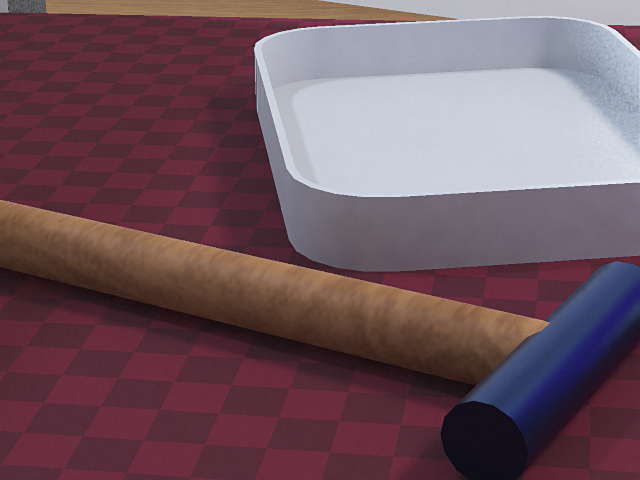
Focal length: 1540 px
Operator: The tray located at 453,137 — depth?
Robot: roughly 707 mm
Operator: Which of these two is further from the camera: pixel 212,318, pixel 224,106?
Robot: pixel 224,106
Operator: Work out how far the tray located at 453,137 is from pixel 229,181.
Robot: roughly 110 mm
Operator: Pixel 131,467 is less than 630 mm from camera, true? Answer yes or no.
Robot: yes
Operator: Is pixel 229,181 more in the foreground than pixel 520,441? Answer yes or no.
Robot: no
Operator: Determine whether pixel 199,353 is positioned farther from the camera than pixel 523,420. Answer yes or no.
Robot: yes
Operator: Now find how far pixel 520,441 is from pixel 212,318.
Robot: roughly 144 mm
